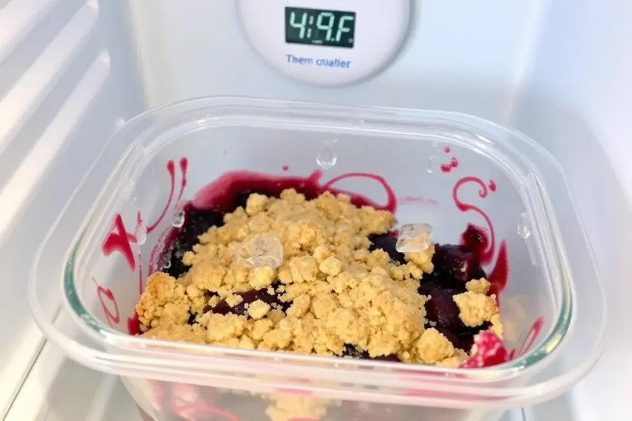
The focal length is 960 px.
In this image, the depth of the berry crumble dessert is roughly 36.4 cm.
In this image, the depth of the point at [178, 68] is roughly 42.3 cm.
In this image, the depth of the frozen water droplet at [260, 251] is roughly 37.7 cm.
In this image, the depth of the point at [37, 231] is roughly 36.0 cm.
In this image, the depth of the point at [274, 270] is roughly 37.0 cm.
